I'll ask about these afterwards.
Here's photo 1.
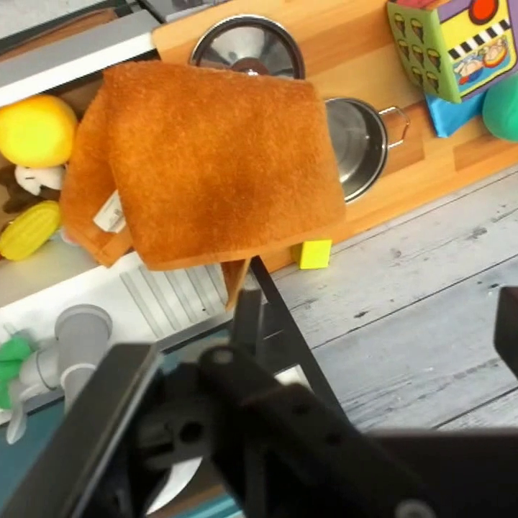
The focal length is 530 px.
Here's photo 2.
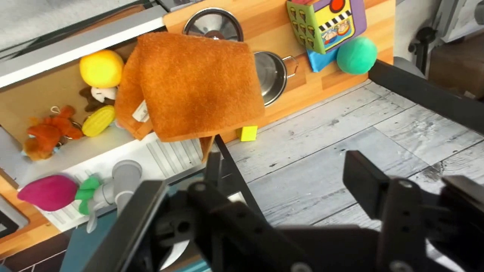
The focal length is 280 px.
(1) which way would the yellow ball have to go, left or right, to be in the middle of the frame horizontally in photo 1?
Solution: Right
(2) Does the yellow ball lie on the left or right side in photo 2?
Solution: Left
